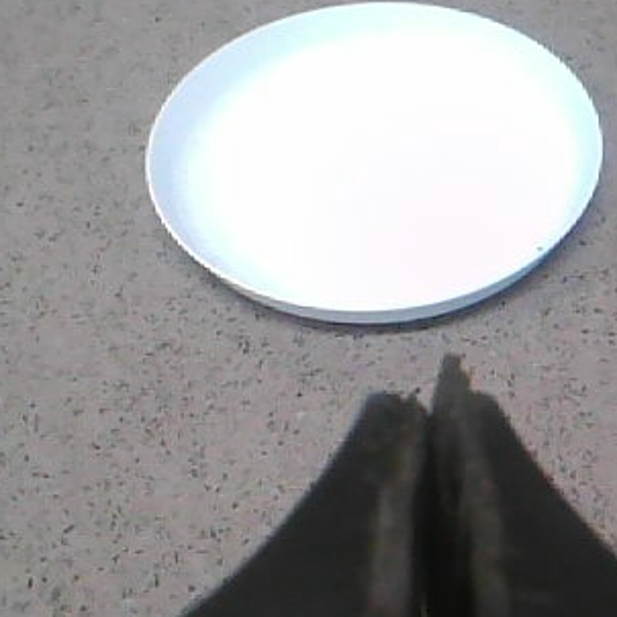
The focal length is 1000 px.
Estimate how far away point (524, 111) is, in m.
0.440
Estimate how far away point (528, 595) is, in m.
0.076
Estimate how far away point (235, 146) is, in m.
0.433
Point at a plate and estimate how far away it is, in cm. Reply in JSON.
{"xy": [366, 160], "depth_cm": 42.8}
